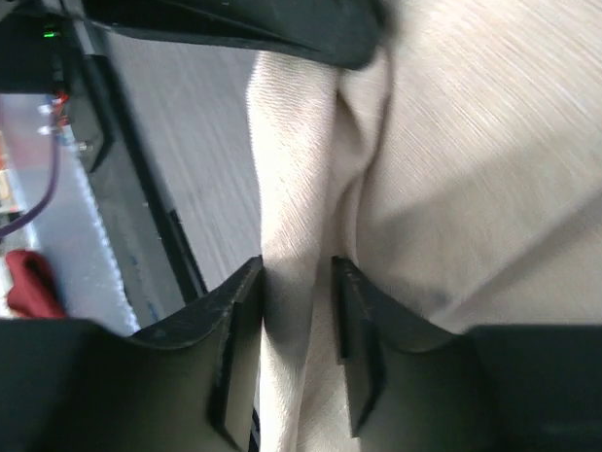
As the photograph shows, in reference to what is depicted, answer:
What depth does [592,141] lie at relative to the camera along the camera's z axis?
0.091m

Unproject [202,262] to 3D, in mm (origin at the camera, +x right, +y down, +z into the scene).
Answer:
(-64, 24, 248)

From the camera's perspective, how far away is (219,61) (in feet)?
0.622

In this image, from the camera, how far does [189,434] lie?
0.220 feet

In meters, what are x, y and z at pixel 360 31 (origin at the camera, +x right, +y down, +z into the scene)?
(0.017, -0.056, 0.107)

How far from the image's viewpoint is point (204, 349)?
0.217ft

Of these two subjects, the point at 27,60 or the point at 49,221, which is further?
the point at 49,221

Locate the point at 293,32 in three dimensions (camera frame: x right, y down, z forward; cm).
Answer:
(-0.2, -5.6, 10.9)

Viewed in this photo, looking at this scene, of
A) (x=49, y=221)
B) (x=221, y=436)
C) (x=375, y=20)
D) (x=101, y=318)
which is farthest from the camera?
(x=49, y=221)

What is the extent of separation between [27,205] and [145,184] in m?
0.486

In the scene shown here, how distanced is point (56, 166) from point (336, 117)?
38.3 centimetres

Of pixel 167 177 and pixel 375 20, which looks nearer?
pixel 375 20

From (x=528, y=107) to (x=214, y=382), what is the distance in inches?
4.01

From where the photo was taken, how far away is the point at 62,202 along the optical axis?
460 millimetres

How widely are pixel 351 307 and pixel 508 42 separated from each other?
0.273 feet

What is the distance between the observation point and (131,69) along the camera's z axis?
26.0 cm

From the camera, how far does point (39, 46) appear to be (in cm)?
30.2

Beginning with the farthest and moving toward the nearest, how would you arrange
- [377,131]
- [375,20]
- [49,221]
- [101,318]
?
1. [49,221]
2. [101,318]
3. [377,131]
4. [375,20]

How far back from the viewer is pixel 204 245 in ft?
0.789

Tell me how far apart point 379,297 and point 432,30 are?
0.265 feet

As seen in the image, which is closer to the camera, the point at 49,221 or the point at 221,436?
the point at 221,436

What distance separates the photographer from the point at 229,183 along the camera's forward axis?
20.6 cm

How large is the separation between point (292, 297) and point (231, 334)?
0.158 feet
